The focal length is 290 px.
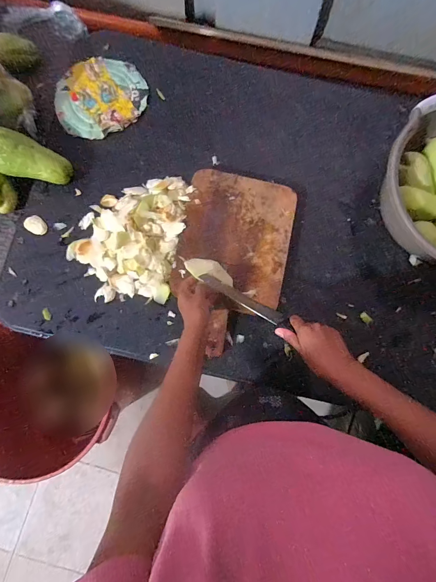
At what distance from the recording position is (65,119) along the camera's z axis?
68.4 centimetres

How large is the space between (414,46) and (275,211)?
3.803 ft

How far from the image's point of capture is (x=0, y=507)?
1.309m

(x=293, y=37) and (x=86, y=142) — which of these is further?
(x=293, y=37)

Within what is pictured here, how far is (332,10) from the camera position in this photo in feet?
3.673

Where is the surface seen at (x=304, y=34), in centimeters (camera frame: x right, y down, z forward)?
(35.9, -105.8, 120.4)

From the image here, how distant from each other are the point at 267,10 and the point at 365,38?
0.418 m

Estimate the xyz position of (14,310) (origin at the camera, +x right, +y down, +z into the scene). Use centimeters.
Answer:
(-44.8, 4.3, 64.0)

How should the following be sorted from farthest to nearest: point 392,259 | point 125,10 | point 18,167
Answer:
point 125,10
point 392,259
point 18,167

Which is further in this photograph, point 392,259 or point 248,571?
point 392,259

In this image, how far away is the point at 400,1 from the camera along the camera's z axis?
104.1 centimetres

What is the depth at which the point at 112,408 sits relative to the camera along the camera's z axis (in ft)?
2.738

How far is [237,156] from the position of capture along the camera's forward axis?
0.725 m

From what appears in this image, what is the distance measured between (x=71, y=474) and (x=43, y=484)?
115mm

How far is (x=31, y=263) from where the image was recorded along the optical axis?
2.134 feet

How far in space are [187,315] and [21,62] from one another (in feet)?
2.458

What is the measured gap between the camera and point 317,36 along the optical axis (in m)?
1.202

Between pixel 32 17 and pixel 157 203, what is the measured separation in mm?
628

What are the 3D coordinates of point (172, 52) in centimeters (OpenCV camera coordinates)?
(-11.4, -59.2, 72.4)

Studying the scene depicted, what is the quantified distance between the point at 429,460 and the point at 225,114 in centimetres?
78.4

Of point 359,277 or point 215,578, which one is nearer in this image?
point 215,578

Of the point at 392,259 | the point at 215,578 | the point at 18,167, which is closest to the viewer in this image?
the point at 215,578

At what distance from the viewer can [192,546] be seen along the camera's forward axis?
0.189 m
